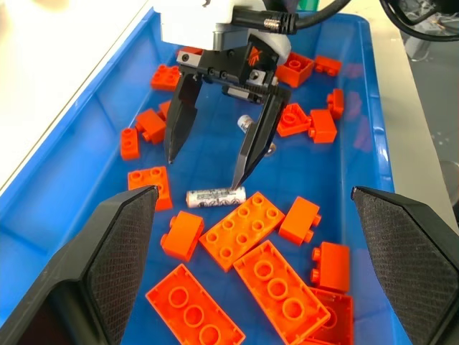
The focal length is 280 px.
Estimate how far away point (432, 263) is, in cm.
6.2
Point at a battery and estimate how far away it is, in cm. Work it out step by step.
Pixel: (224, 197)
Edge pixels: (186, 200), (245, 195)
Span in the image = √((245 − 186)² + (200 − 195)²) = 59 px
Actual span ≈ 4.5 cm
Distance = focal length × actual span / span in the image = 280 × 4.5 / 59 = 21.4 cm
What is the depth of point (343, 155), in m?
0.247
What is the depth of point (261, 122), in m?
0.197
